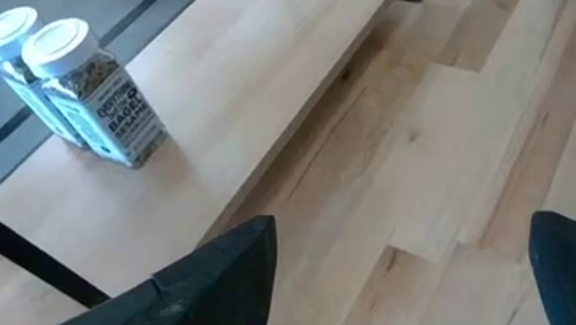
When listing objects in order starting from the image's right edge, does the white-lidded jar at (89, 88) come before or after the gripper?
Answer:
After
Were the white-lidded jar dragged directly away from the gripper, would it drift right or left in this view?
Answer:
Left
